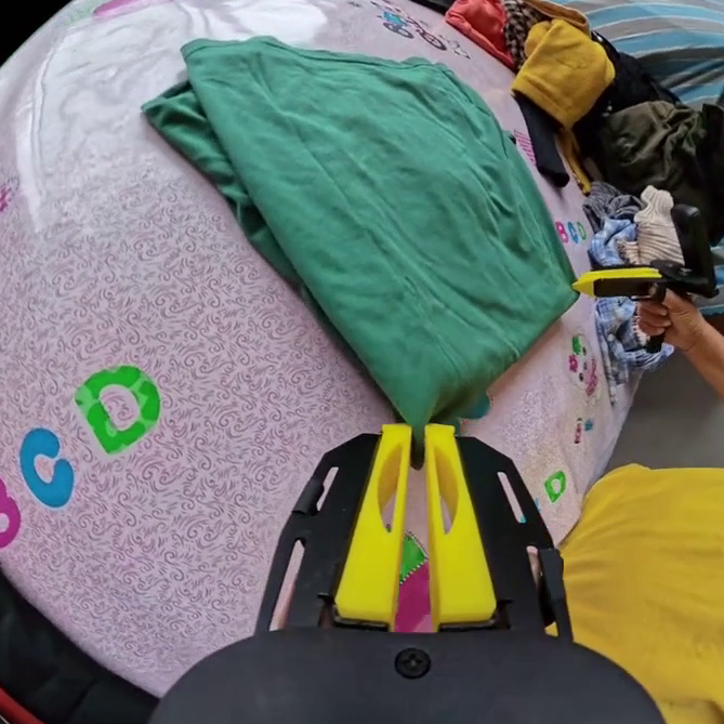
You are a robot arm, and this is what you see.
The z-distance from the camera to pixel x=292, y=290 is 17.4 centimeters.
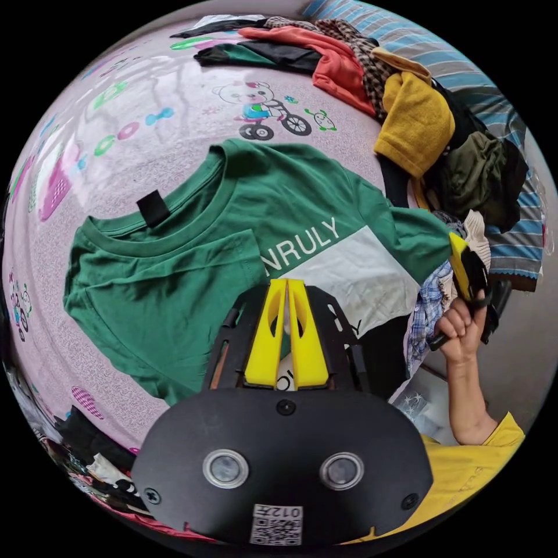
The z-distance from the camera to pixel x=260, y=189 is 16.6 centimeters.
